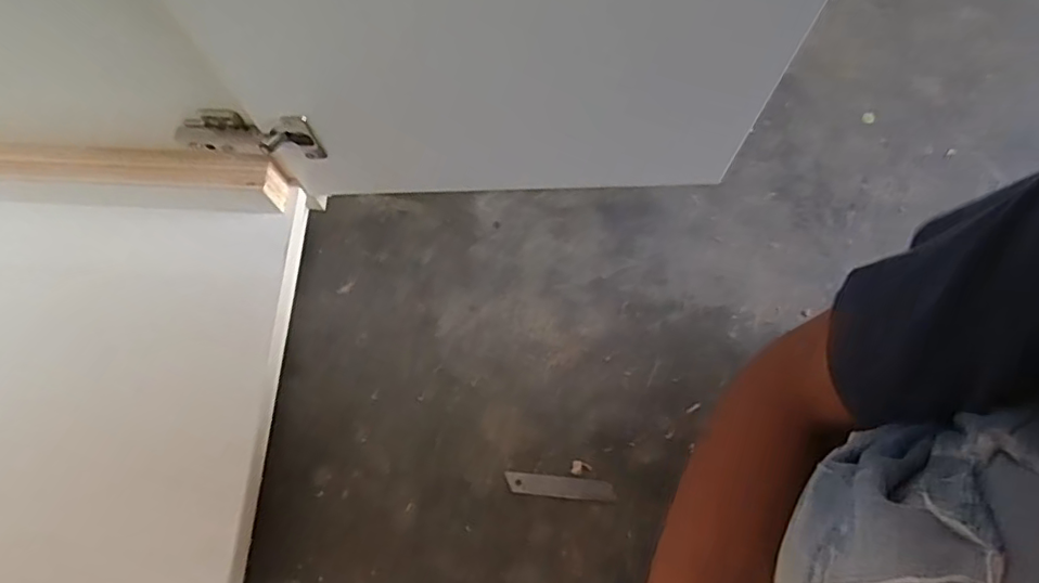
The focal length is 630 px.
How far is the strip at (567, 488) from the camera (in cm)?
59.6
